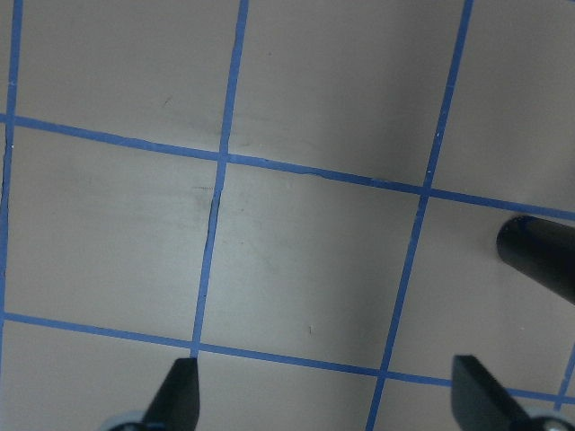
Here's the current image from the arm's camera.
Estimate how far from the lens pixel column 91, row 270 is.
Roughly 50.0 centimeters
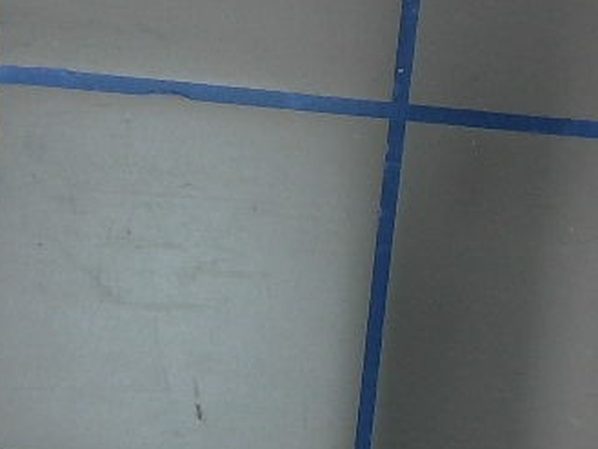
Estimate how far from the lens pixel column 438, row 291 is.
Roughly 50.4 centimeters
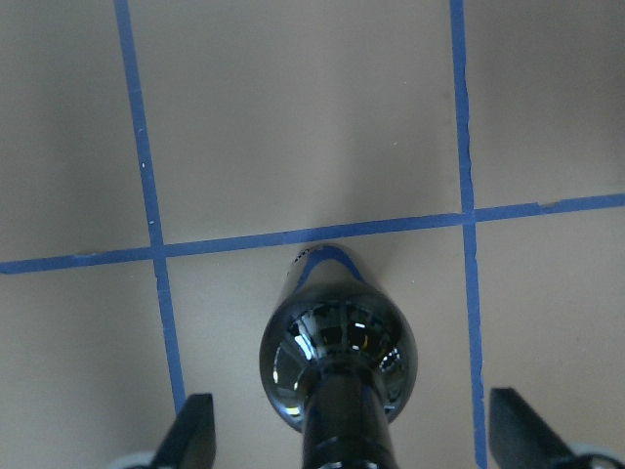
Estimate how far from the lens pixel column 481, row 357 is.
Roughly 36.3 centimeters
